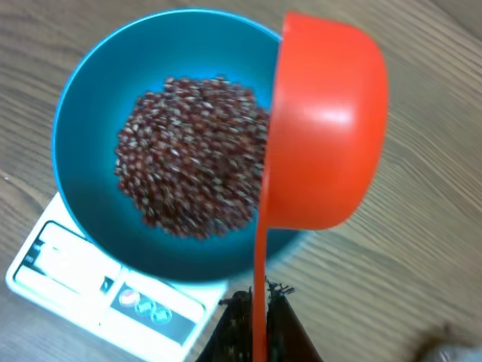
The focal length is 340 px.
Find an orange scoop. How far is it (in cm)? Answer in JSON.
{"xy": [331, 92], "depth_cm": 9.4}
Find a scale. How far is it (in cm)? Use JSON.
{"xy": [148, 313], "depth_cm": 26.7}
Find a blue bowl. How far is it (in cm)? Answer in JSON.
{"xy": [199, 43], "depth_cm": 23.0}
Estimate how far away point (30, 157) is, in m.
0.277
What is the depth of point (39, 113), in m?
0.281
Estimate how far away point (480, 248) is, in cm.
34.0
